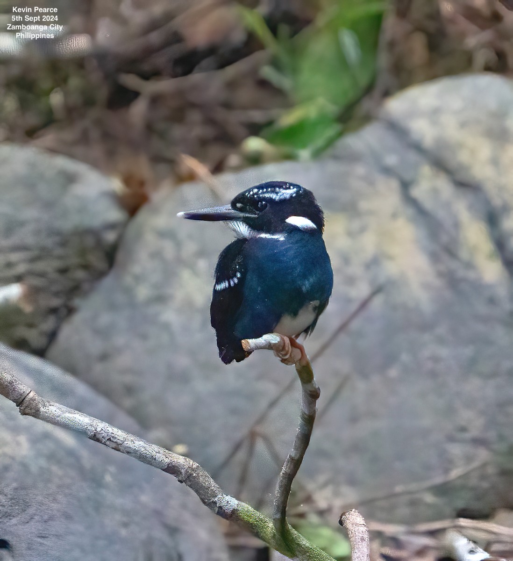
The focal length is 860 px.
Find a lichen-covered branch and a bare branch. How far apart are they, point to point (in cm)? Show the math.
Lichen-covered branch: at (306, 415), depth ≈ 42.9 cm
Bare branch: at (292, 379), depth ≈ 51.0 cm
Gap across the image ≈ 0.9 cm
Depth gap = 51.0 − 42.9 = 8.1 cm
Distance = √(gap across the image² + depth gap²) = √(0.9² + 8.1²) = 8.1 cm
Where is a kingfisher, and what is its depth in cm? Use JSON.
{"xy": [268, 267], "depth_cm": 41.6}
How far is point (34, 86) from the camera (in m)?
0.562
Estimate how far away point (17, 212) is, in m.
0.534
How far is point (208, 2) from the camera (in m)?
0.618
